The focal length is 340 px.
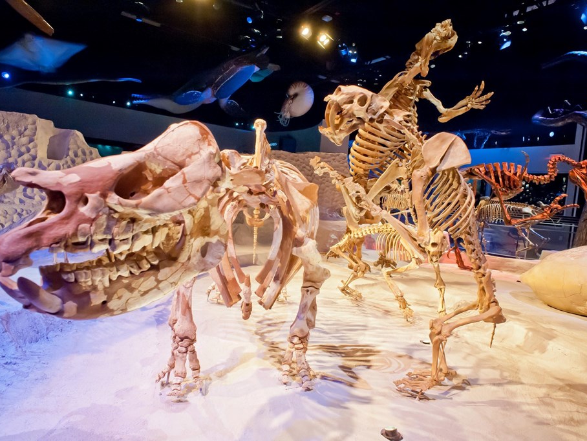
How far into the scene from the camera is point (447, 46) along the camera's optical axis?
12.2 ft

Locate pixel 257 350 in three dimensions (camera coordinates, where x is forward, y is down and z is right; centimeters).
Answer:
(333, 127, -35)

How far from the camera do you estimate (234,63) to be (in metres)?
5.54

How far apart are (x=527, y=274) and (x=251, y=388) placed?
4.45 meters

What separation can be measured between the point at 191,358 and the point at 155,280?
1443mm

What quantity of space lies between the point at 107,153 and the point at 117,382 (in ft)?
11.7

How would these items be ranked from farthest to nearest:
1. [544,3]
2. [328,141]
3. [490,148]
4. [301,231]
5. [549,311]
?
[328,141] > [490,148] > [544,3] > [549,311] > [301,231]

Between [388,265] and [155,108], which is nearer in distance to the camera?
[155,108]

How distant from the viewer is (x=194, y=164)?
1334 mm

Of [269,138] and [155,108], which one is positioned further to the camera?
[269,138]

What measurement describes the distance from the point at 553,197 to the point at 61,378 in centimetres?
772

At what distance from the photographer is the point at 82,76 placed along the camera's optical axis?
4.63m

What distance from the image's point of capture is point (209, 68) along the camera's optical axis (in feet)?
17.6

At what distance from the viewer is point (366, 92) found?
9.44ft

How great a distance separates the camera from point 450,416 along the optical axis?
246cm

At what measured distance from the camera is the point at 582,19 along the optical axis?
5.56 meters

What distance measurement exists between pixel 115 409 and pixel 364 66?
619 centimetres

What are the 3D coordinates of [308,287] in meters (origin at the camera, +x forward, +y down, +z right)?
(2.73, 0.54, 0.13)

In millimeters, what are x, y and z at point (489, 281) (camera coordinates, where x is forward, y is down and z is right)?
(2754, 506, 1632)

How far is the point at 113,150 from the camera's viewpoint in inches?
191

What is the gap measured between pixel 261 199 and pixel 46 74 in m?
4.04

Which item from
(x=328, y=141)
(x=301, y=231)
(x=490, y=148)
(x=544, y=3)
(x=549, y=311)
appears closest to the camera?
(x=301, y=231)

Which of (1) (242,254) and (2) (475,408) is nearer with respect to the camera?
(2) (475,408)
